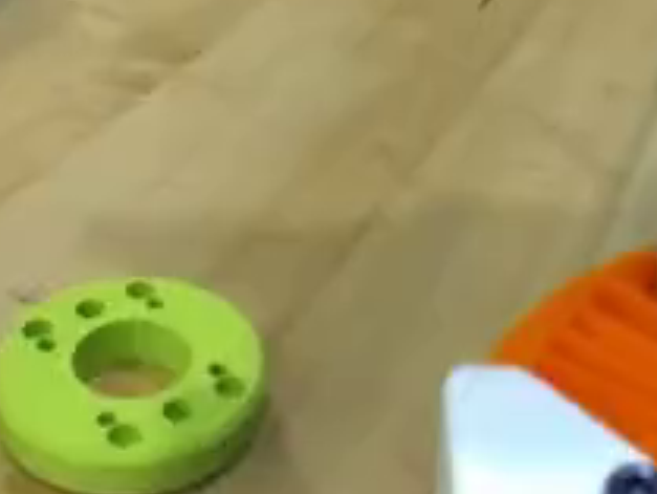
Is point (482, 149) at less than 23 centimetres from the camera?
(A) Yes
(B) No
B
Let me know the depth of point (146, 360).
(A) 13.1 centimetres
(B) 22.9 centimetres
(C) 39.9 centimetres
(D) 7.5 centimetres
C
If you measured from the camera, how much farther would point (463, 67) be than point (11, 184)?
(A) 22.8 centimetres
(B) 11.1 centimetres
B
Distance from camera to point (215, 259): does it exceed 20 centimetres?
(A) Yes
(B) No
A
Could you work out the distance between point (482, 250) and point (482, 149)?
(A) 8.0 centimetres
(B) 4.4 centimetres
A
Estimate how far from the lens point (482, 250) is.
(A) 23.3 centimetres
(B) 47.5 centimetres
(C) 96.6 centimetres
B
